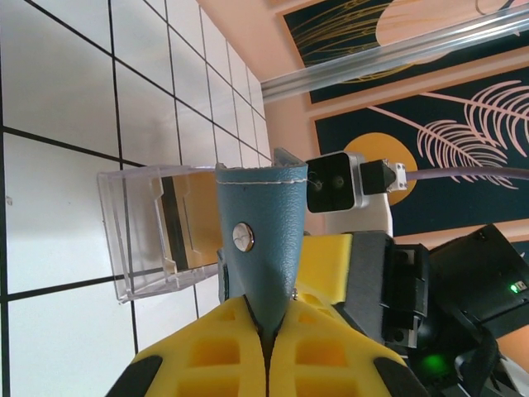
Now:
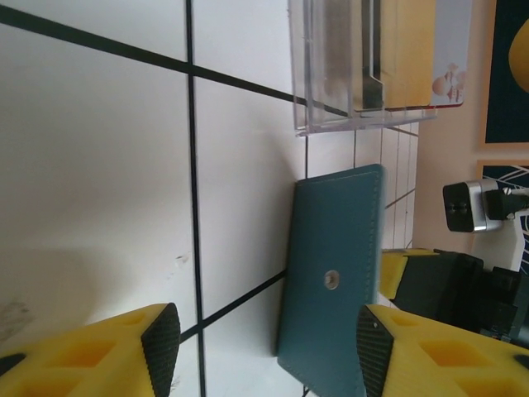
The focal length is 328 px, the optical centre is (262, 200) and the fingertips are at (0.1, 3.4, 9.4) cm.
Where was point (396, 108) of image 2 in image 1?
[199, 267]
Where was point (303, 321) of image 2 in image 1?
out of view
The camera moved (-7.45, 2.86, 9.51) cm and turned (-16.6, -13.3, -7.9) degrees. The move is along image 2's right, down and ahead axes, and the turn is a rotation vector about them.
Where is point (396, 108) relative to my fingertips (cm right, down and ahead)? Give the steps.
In image 1: (199, 267)
Lens distortion: small
Without the rotation = (199, 267) rotated by (16.6, 13.3, 7.9) degrees = (275, 167)
Shift in x = 275 − 396 = -121 px
Pixels from centre = 275 − 262 = 13 px
Depth = (focal length × move right − pixels from centre × move ahead) ÷ shift = (328 × (-7.45) − 13 × 9.51) ÷ (-121) = (-2443.6 − 123.63) ÷ (-121) = -2567.23 ÷ (-121) = 21.2 cm
Right of the camera = (x − centre x) × depth ÷ focal length = (396 − 262) × 21.2 ÷ 328 = 8.7 cm
Down from the camera = (y − centre y) × depth ÷ focal length = (108 − 200) × 21.2 ÷ 328 = -5.9 cm
Offset = (right, down, depth) − fingertips = (8.7, -5.9, 21.2) − (0.1, 3.4, 9.4) = (8.6, -9.3, 11.8) cm
Between the fingers? no
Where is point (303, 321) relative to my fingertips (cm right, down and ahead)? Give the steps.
In image 1: out of view, so can't triangulate
Depth by eye ≈ 17.4 cm
Right of the camera = (x − centre x) × depth ÷ focal length = (303 − 262) × 17.4 ÷ 328 = 2.2 cm
Down from the camera = (y − centre y) × depth ÷ focal length = (321 − 200) × 17.4 ÷ 328 = 6.4 cm
Offset = (right, down, depth) − fingertips = (2.2, 6.4, 17.4) − (0.1, 3.4, 9.4) = (2.1, 3.0, 8.0) cm
Between the fingers? no
